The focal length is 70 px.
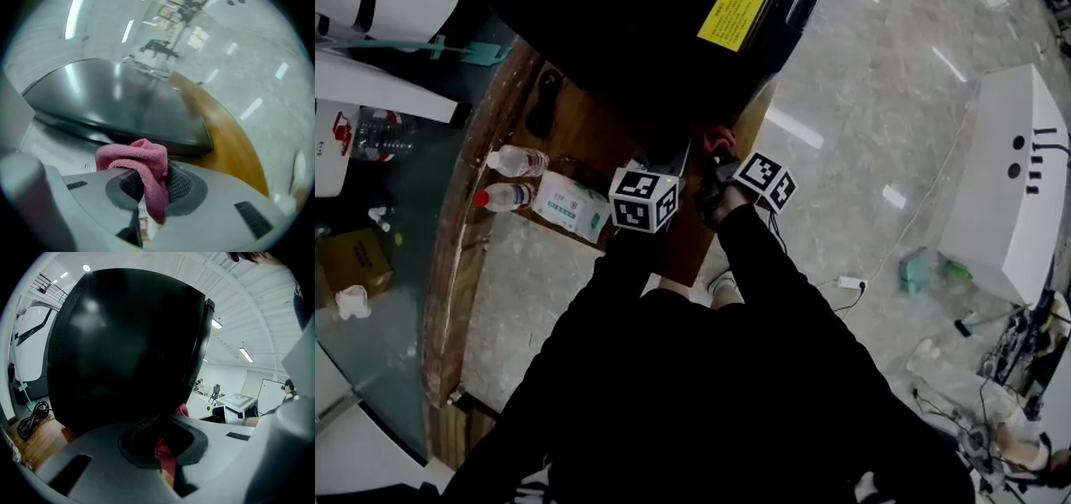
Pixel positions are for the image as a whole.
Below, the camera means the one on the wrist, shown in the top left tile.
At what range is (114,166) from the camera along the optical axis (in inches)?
2.99

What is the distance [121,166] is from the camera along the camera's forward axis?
2.99 inches

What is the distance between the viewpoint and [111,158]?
0.278ft
